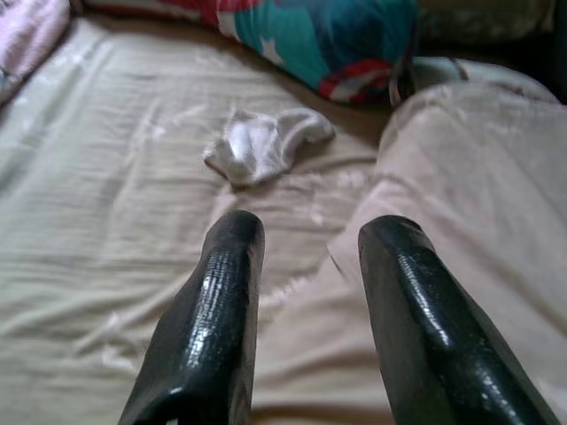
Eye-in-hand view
please estimate depth for the spot at (76, 190) Answer: 19.1 inches
The spot at (86, 269) or the spot at (385, 147), farther from camera? Answer: the spot at (385, 147)
how far between the spot at (423, 295) and the spot at (76, 190) Answer: 20.9 inches
